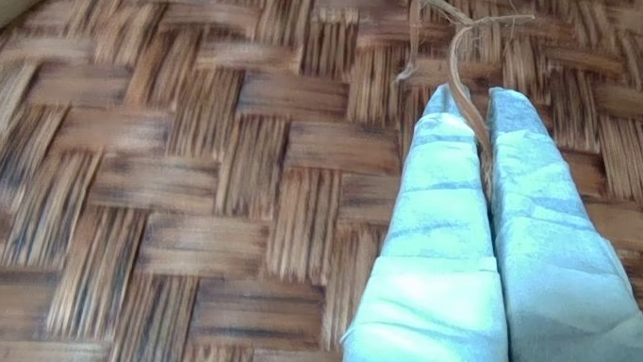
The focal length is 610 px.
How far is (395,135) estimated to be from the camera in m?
0.165

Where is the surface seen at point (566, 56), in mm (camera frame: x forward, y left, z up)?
(174, -74, 38)

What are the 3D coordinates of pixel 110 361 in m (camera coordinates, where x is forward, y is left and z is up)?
(0.144, 0.044, -0.038)

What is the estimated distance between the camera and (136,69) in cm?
17.5

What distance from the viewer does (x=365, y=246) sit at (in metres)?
0.151

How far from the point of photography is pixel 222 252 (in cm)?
15.1

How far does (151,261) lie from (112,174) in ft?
0.082

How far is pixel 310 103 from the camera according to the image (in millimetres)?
169

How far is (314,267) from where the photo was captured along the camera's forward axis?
149mm

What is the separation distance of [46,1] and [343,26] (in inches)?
3.41

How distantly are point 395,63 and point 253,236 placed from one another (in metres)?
0.064

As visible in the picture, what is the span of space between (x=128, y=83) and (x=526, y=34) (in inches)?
4.55

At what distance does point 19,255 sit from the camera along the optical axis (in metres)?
0.154

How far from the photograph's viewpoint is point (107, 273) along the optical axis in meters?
0.151

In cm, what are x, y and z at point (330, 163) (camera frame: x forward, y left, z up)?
(16.1, -0.3, 0.5)

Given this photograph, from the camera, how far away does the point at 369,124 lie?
0.545 feet

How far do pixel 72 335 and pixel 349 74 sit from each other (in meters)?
0.092

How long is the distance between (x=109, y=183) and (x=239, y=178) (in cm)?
3.0
